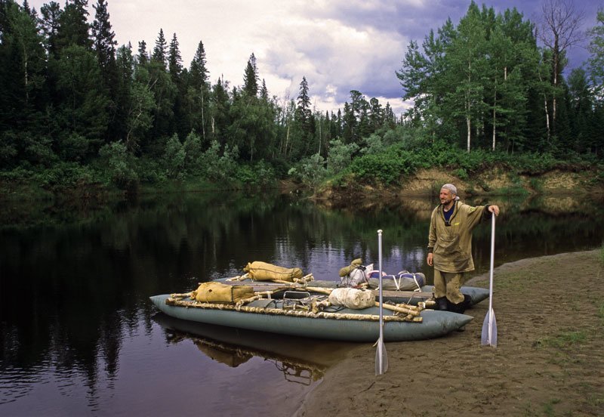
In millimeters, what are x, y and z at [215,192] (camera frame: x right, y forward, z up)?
(-12445, 61219, 2337)

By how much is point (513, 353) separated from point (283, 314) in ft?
13.2

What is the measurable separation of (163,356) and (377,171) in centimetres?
4001

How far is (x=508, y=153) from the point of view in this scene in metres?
46.5

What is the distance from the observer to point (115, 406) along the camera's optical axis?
639 centimetres

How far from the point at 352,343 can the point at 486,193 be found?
137 feet

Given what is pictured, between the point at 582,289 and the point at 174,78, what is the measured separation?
67.8 meters

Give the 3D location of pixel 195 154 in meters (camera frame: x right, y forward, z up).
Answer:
(-15.47, 62.00, 7.87)

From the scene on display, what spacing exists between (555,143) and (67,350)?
50721 mm

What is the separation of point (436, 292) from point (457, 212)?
5.38 ft

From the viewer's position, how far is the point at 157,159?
58969 mm

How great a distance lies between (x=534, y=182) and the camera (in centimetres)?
4503

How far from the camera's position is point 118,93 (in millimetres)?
54812

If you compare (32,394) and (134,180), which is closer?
(32,394)

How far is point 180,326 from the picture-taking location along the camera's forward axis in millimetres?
9562

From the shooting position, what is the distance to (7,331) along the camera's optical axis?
9.37m

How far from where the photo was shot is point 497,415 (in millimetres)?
4441

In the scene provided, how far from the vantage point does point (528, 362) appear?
18.2 ft

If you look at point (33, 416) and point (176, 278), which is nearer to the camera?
point (33, 416)

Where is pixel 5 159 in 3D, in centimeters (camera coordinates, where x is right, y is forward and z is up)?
(-2892, 4150, 483)

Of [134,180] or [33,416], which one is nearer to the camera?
[33,416]

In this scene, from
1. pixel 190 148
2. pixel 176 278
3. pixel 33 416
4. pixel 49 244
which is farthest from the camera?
pixel 190 148

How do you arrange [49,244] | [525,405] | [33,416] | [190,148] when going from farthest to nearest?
1. [190,148]
2. [49,244]
3. [33,416]
4. [525,405]
